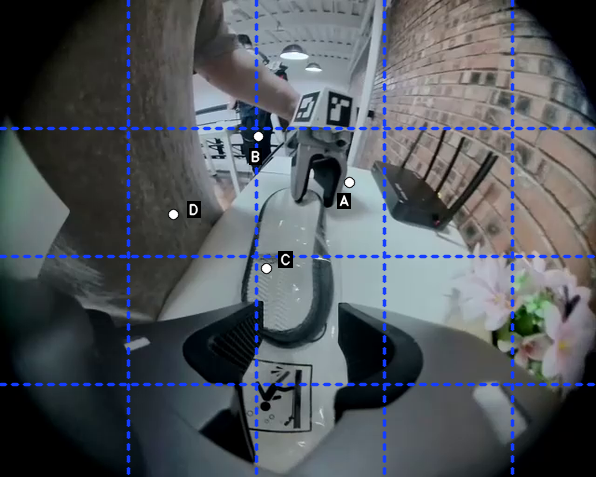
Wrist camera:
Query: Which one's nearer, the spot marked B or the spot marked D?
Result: the spot marked D
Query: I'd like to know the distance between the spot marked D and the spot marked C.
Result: 16.0 centimetres
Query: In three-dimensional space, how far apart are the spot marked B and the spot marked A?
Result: 129.7 centimetres
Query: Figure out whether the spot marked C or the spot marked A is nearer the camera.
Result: the spot marked C
